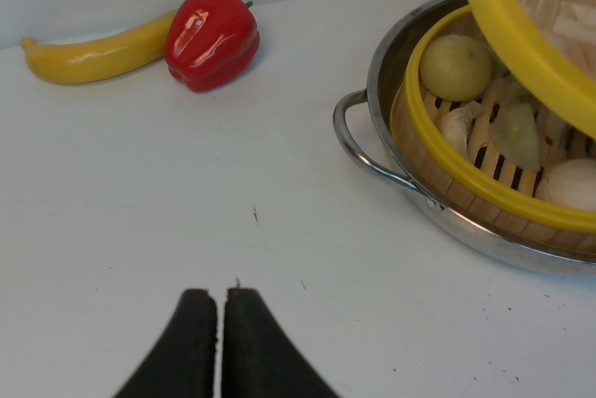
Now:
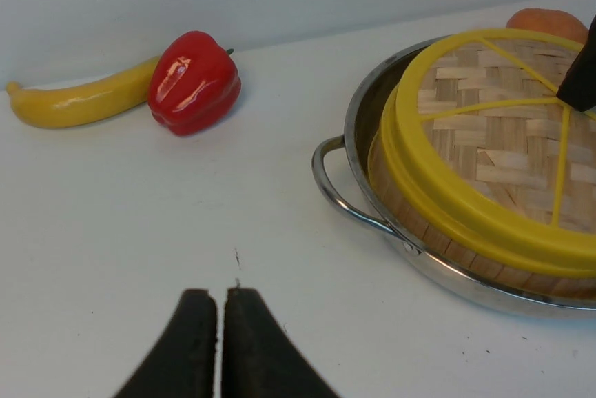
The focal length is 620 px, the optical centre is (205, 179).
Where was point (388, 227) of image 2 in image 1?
[411, 182]
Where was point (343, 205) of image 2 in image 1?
[365, 160]
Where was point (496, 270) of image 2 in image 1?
[521, 227]
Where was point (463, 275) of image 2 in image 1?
[487, 231]
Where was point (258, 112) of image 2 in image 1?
[277, 67]
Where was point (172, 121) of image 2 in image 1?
[189, 77]
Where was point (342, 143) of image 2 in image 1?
[364, 97]
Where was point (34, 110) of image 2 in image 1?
[49, 66]
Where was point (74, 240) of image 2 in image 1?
[91, 196]
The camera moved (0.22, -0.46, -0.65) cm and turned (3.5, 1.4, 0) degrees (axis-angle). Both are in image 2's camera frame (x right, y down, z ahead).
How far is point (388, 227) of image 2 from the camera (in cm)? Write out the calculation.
Same point in image 1: (411, 182)
Lens distortion: small
Corrected for the turn = (411, 182) rotated by (-3.5, -1.4, 0) degrees = (395, 220)
Disparity in x = 395 - 388 = 7 px, too small to triangulate
Depth ≈ 42.5 cm
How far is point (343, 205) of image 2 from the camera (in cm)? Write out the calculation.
Same point in image 1: (365, 160)
Lens distortion: small
Corrected for the turn = (365, 160) rotated by (-3.5, -1.4, 0) degrees = (349, 198)
Disparity in y = 198 - 205 = -7 px, too small to triangulate
Depth ≈ 43.6 cm
